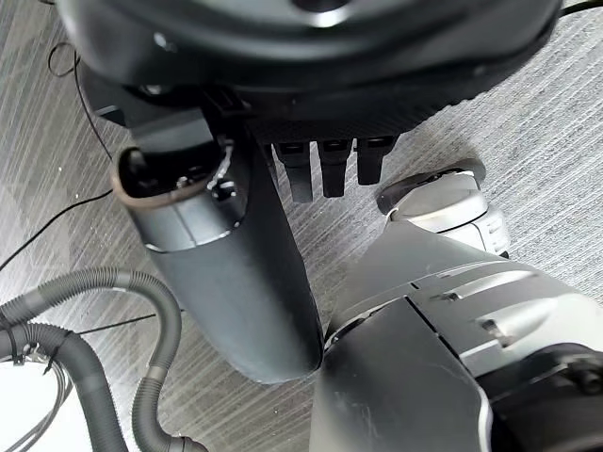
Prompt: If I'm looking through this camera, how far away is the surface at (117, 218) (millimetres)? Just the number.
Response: 859

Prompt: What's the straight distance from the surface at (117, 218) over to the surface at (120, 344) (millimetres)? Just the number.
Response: 418

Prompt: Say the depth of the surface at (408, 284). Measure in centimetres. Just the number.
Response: 15.2

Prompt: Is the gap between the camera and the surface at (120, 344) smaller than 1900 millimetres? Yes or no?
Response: yes

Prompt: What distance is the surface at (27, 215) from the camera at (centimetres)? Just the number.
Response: 103.0

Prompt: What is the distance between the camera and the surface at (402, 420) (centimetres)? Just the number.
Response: 8.5

